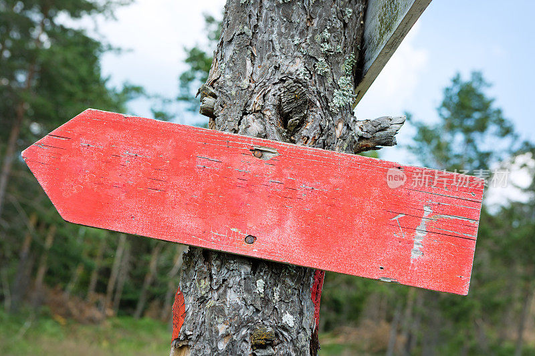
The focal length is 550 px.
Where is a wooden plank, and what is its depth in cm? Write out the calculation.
Location: (263, 200)
Endpoints: (23, 156), (474, 236)
Span in the image = sqrt((474 - 23)^2 + (236 - 156)^2) = 458 px
True span: about 60.0 cm
Distance = focal length * true span / span in the image = 550 * 60.0 / 458 = 72.1 cm
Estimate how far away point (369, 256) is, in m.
0.705
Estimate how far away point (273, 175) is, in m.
0.718
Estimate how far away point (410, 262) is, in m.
0.702
